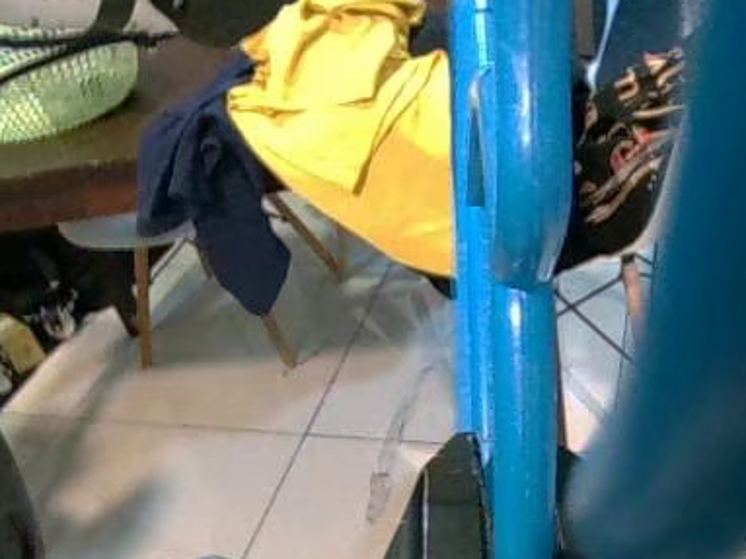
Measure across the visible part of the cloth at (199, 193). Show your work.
Actual span ~ 14.3 cm
Edges: (138, 206), (266, 181)
Span in pixels = sqrt((266 - 138)**2 + (206 - 181)**2) = 130 px
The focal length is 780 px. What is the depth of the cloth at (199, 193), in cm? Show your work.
Distance = focal length * actual span / span in pixels = 780 * 14.3 / 130 = 85.8 cm
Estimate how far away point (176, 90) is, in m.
0.991
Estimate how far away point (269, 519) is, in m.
1.356
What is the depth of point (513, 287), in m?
0.075
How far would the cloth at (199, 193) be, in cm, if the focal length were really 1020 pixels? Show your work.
Distance = focal length * actual span / span in pixels = 1020 * 14.3 / 130 = 112.2 cm
